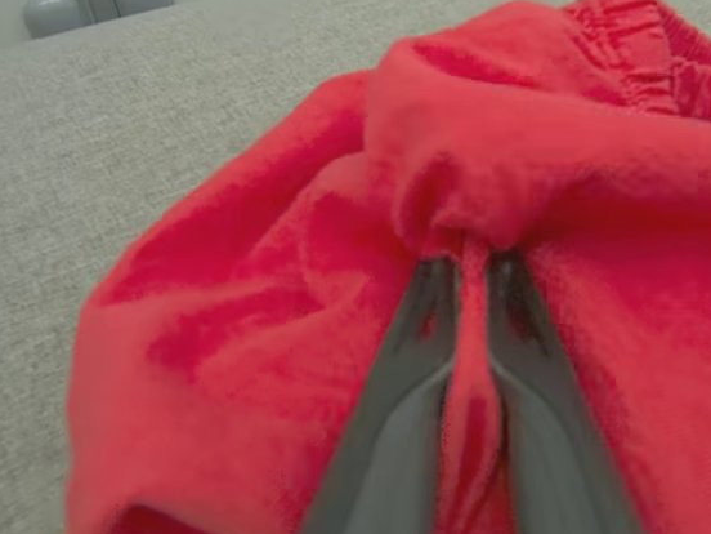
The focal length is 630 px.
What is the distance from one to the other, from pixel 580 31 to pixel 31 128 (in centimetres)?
16.4

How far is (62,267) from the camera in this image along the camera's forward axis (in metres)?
0.17

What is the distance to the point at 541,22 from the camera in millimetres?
129

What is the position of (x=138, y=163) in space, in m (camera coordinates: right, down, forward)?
(-0.062, -0.030, 0.190)

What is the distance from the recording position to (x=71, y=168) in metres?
0.19

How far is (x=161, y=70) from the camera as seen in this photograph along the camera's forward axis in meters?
0.23

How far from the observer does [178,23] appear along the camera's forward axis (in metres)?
0.25

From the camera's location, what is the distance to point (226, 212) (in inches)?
4.96

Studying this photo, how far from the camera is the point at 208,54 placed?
0.764ft

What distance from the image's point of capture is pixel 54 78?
0.733ft

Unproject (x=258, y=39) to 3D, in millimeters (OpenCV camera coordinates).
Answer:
(-36, -86, 240)

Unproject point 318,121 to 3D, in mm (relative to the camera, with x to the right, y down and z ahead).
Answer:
(-7, -30, 130)

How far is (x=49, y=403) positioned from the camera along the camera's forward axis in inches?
5.54
